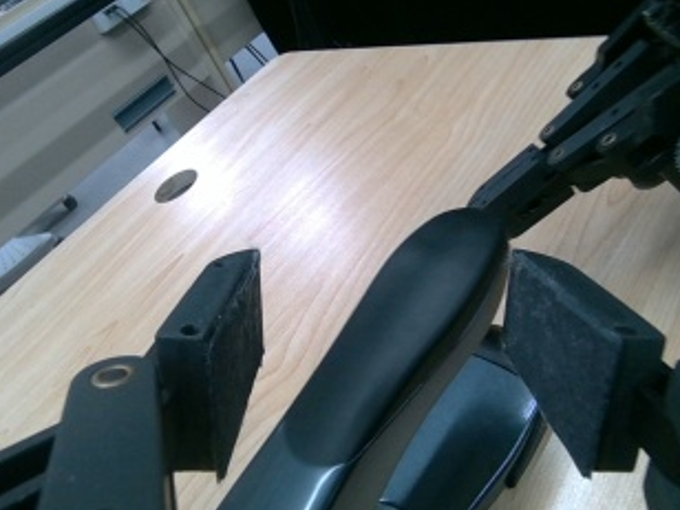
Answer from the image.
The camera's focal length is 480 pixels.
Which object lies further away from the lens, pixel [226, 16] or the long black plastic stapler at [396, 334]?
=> Pixel [226, 16]
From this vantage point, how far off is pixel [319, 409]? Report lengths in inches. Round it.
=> 5 inches
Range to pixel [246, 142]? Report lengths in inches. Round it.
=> 19 inches
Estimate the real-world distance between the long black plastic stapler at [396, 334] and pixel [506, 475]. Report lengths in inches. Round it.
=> 4 inches
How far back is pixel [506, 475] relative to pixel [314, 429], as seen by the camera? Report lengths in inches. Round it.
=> 2 inches
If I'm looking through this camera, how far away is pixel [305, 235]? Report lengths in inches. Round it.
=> 14 inches
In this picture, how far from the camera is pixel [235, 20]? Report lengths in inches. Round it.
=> 62 inches
